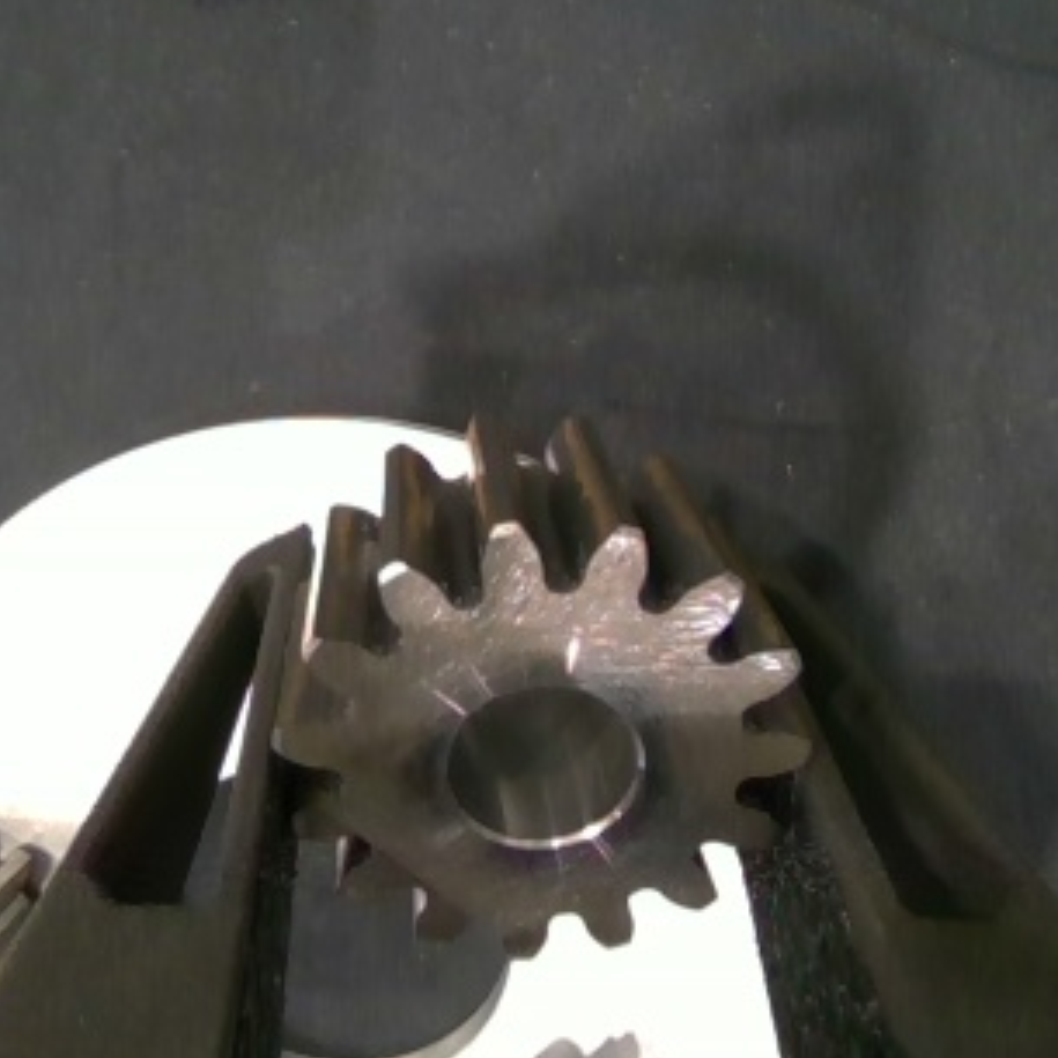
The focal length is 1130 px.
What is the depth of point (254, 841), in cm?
8.1
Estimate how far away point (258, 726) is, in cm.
9.3
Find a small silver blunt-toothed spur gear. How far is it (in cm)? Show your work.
Position in the image: (529, 705)
Edges: (310, 631), (805, 753)
Apparent span = √((805 - 310)² + (753 - 631)²) = 510 px
Real span ≈ 4.1 cm
Depth = focal length · real span / apparent span = 1130 · 4.1 / 510 = 9.1 cm
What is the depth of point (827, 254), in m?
0.130
